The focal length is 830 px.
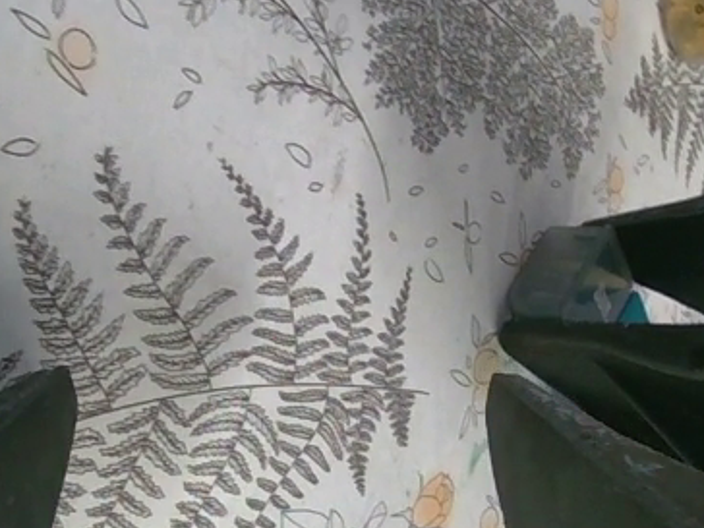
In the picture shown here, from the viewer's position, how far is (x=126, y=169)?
0.16 metres

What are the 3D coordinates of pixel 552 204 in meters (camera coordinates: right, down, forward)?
(0.064, -0.019, 0.275)

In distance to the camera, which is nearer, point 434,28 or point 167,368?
point 167,368

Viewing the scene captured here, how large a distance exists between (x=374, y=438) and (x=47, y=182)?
0.11 meters

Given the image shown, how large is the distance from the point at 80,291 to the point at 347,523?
0.10 meters

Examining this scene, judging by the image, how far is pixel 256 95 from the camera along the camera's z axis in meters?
0.18

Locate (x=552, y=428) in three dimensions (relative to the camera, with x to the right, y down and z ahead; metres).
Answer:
(0.027, 0.023, 0.116)

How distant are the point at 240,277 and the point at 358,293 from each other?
39mm

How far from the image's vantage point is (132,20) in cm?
15.8

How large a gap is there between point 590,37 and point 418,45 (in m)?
0.09

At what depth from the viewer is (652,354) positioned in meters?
0.20

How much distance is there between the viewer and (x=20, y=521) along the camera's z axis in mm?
116

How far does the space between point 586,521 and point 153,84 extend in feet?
0.37

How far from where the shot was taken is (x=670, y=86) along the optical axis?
0.33m

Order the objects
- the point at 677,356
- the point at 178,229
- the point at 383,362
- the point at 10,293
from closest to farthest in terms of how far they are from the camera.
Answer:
the point at 10,293 < the point at 178,229 < the point at 677,356 < the point at 383,362

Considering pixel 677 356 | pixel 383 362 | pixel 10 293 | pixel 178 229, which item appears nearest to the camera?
pixel 10 293

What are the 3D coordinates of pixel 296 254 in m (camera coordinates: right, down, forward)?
(-0.013, -0.002, 0.195)

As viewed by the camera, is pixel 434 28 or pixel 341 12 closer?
pixel 341 12

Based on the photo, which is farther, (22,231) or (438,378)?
(438,378)

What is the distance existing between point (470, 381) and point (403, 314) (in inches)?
1.58

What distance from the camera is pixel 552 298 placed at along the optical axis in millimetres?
251

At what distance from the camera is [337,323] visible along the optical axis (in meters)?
0.21

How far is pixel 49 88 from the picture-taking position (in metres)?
0.15
